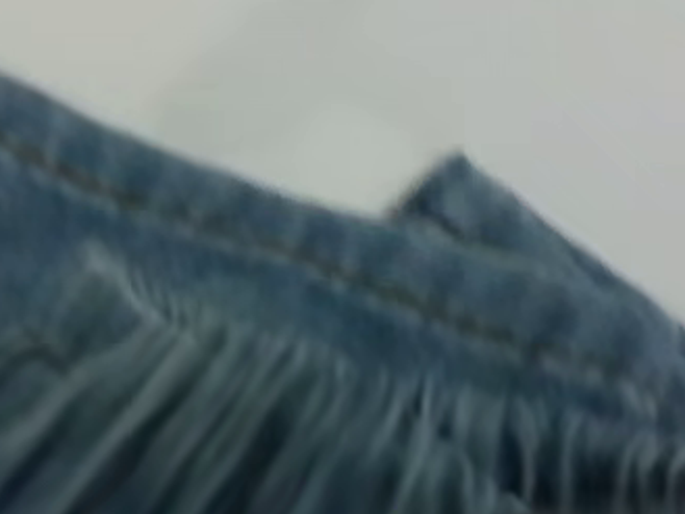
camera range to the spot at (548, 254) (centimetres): 30.4
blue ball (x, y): no blue ball visible
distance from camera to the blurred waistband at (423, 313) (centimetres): 29.6
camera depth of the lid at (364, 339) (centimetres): can't see any lid
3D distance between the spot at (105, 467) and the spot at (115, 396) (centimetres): 1.7
